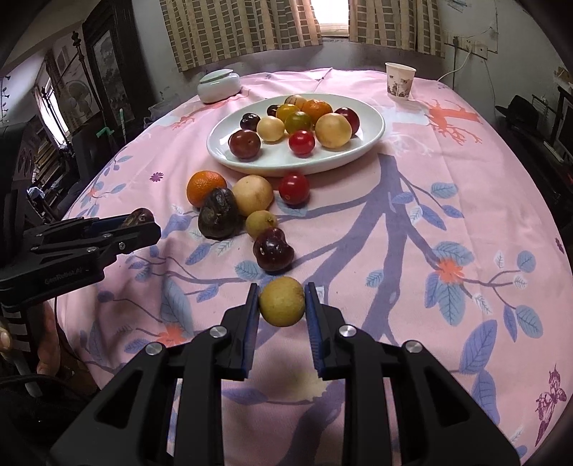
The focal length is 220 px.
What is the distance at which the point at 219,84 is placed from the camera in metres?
0.507

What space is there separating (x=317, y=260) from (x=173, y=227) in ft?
0.526

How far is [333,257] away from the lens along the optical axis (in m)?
0.175

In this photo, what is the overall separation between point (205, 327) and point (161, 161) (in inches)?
12.80

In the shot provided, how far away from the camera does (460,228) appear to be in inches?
6.42

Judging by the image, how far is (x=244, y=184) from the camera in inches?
8.18

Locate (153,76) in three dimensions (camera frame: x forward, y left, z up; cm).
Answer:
(115.3, 101.5, 122.5)

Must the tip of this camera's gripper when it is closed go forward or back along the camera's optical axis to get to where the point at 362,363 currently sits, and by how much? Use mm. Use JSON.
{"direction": "back", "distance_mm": 71}

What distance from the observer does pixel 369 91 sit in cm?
42.4

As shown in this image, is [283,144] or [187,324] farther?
[283,144]

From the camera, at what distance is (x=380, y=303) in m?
0.142

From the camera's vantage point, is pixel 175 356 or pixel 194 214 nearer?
pixel 175 356

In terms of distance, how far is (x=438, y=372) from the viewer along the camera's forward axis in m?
0.047

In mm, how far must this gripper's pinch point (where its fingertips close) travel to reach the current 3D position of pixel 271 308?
24

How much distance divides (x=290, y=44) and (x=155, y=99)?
1.191 metres

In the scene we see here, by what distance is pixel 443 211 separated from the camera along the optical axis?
180mm

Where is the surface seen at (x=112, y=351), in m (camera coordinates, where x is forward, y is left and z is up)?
(0.126, 0.147, -0.100)

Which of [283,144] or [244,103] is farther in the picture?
[244,103]

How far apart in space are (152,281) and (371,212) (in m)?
0.222

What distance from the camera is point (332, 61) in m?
0.885

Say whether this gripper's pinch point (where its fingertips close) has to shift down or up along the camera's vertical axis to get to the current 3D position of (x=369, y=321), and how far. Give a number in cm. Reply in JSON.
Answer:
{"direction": "down", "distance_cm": 2.3}

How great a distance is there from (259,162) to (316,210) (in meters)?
0.110

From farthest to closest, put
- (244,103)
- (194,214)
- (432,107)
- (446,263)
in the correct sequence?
(244,103), (432,107), (194,214), (446,263)

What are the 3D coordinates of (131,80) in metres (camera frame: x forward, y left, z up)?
(1.037, 1.130, 1.145)

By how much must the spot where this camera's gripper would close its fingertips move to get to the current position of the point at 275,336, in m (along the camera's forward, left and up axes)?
(0.009, 0.007, -0.033)

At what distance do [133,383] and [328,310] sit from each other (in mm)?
83

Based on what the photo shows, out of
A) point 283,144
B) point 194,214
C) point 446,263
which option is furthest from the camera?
point 283,144
